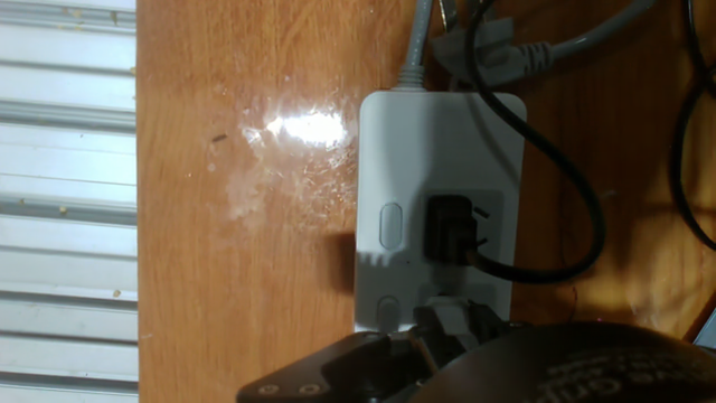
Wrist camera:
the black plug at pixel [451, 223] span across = 0.02 metres.
